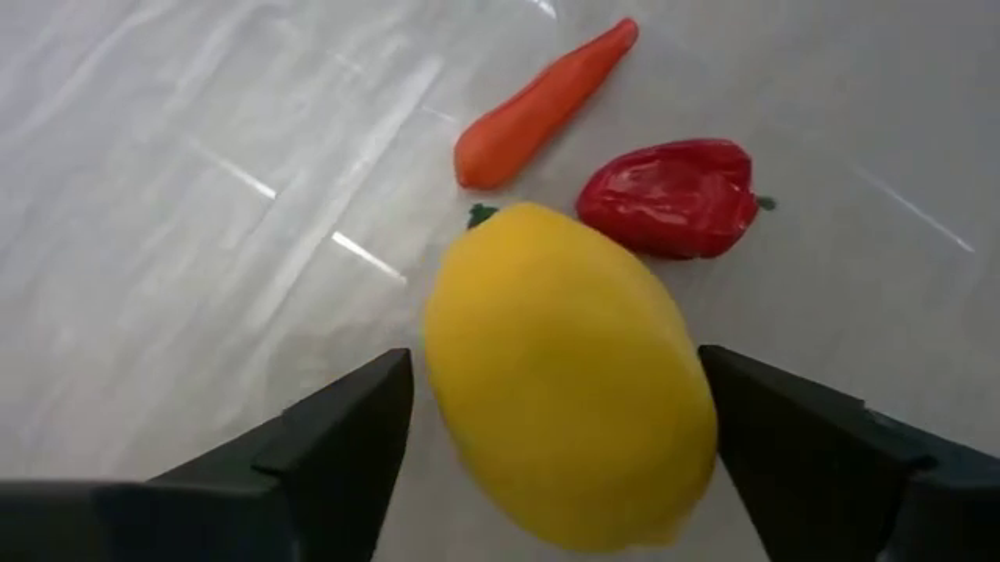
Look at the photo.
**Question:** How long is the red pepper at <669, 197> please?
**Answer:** 1.5 inches.

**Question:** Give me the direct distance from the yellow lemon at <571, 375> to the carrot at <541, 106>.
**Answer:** 2.6 inches.

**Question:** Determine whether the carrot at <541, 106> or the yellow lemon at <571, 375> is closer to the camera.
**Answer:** The yellow lemon.

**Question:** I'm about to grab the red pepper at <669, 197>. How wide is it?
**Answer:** 1.0 inches.

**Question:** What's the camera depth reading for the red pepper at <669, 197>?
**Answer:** 4.2 inches.

